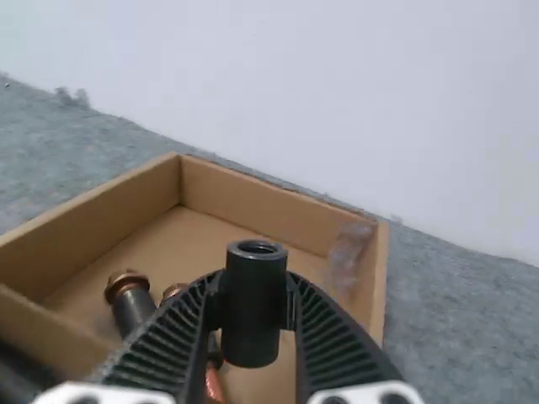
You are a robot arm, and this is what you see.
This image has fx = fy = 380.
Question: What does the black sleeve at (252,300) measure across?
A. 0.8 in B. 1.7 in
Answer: A

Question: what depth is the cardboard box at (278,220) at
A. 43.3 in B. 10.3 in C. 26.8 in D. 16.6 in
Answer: B

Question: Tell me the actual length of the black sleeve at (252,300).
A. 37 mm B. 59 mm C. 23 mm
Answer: A

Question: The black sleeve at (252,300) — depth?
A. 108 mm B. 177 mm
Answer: A

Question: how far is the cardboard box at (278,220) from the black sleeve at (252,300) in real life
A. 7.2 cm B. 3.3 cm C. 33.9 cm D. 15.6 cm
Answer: D

